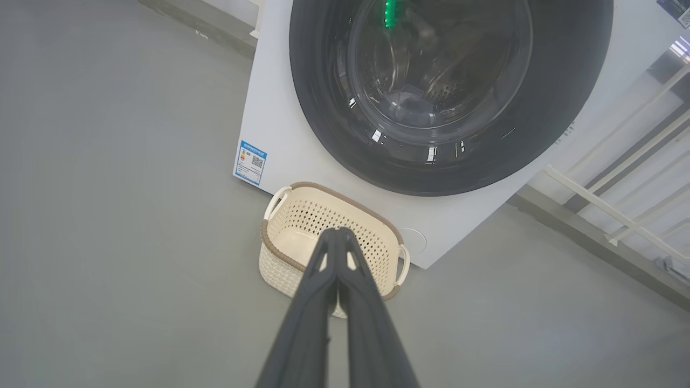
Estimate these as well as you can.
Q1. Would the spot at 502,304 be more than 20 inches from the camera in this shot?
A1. Yes

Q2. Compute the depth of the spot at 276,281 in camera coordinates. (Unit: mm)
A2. 459

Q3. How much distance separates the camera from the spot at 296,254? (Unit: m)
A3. 0.585

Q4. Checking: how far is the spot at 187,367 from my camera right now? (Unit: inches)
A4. 14.6

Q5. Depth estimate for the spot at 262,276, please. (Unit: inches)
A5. 19.2

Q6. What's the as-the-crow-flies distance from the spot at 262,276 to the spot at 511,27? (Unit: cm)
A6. 57.8

